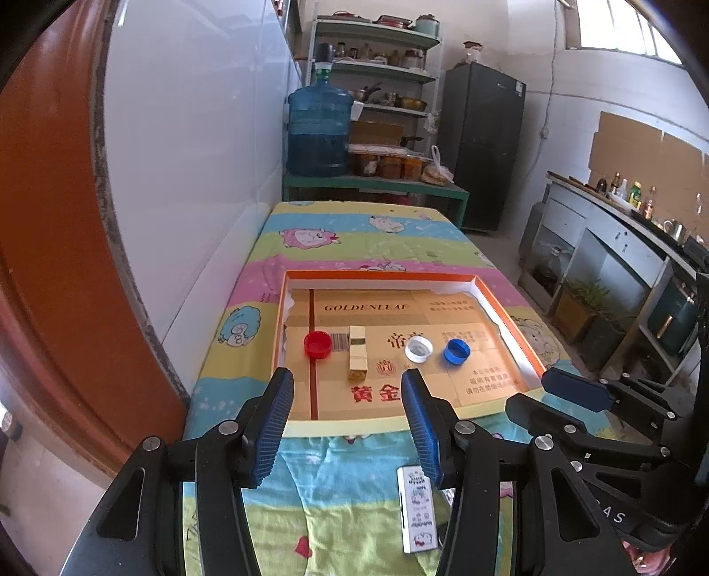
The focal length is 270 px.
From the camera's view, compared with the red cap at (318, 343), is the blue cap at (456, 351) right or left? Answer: right
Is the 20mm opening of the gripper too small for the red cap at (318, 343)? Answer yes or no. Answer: yes
